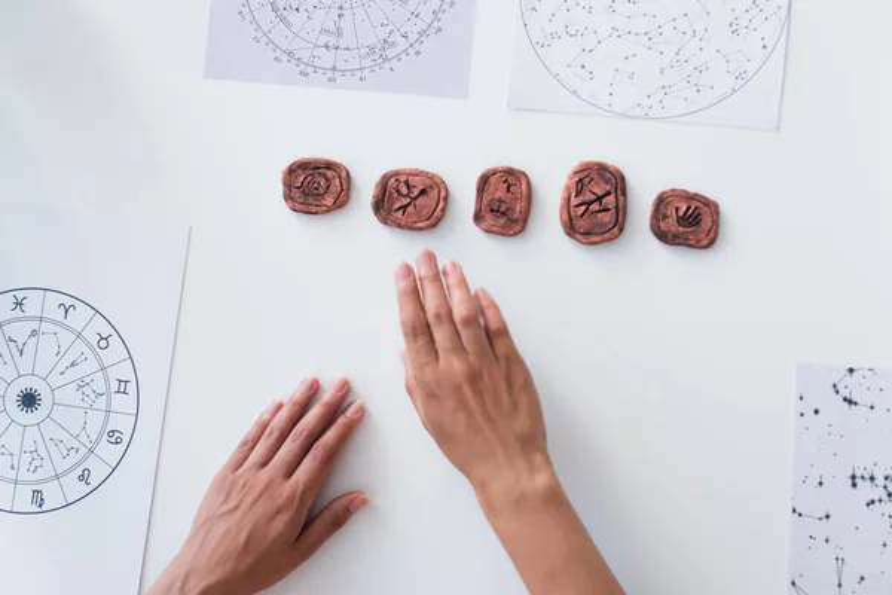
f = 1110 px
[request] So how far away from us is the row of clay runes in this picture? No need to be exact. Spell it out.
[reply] Eighty-four centimetres.
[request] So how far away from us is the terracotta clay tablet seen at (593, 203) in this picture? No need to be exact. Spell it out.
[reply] Eighty-four centimetres.
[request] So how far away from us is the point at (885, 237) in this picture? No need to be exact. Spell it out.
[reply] Eighty-four centimetres.
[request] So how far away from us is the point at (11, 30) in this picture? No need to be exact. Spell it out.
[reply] Eighty-eight centimetres.
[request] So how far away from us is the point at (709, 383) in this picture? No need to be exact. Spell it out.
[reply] Eighty-four centimetres.
